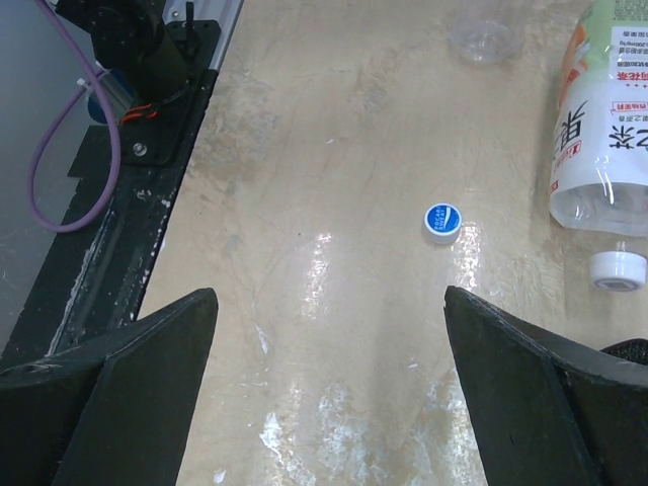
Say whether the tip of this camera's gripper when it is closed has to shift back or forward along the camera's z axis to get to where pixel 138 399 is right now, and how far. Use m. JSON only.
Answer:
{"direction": "back", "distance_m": 0.058}

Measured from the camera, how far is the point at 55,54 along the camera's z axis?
49.1cm

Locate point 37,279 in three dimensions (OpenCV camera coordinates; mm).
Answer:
(-275, 29, 368)

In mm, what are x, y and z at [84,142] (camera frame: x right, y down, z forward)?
(-267, -115, 425)

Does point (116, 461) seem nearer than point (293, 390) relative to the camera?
Yes

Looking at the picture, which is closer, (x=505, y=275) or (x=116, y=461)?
(x=116, y=461)

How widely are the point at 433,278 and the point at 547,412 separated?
24.0 centimetres

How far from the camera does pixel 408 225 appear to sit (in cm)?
33.5

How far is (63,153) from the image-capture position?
424 millimetres

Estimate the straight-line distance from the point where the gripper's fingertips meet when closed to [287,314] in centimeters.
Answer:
18.1

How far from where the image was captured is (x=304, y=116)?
39.8cm

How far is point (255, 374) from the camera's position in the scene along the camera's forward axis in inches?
12.17

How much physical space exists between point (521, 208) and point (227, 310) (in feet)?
0.845

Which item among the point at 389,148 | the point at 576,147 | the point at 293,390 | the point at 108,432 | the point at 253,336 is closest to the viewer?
the point at 108,432

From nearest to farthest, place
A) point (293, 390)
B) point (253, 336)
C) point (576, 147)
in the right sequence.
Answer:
point (576, 147) → point (293, 390) → point (253, 336)

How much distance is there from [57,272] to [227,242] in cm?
16.5

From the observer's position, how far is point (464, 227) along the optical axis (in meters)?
0.327

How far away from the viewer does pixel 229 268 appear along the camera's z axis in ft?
1.140

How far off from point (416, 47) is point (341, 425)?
0.367 meters

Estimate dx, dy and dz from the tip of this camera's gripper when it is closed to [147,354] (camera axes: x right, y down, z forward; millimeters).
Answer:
(-44, 8, -53)

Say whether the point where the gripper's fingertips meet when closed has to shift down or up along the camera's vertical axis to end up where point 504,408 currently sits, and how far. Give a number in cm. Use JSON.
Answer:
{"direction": "down", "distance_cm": 2.1}

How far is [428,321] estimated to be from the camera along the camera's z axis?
0.993 ft

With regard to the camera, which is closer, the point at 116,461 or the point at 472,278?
the point at 116,461

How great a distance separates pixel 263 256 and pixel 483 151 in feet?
0.702

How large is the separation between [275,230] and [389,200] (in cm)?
10.3

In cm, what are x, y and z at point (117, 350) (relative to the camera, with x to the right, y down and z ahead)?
(-4.7, 2.2, 8.7)

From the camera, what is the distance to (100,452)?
0.077 metres
